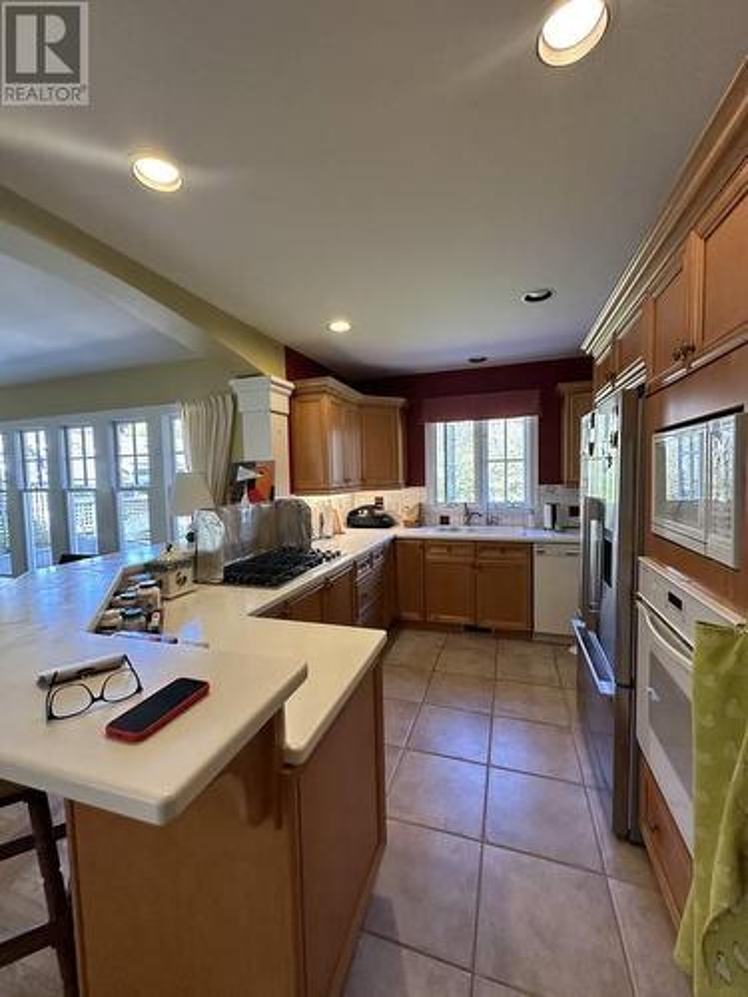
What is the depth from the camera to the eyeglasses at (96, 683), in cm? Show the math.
Edges: (45, 699), (139, 675)
Real size parallel to the image plane: about 17.3 cm
Size in the image = sqrt((139 - 45)^2 + (699 - 675)^2) = 97 px
Focal length: about 420 px
Depth = focal length * real size / size in the image = 420 * 17.3 / 97 = 74.9 cm
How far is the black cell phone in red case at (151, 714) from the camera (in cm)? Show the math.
Edges: (113, 739), (202, 679)
Real size parallel to the image plane: about 17.2 cm
Size in the image = sqrt((202 - 113)^2 + (739 - 679)^2) = 107 px
Depth = focal length * real size / size in the image = 420 * 17.2 / 107 = 67.5 cm
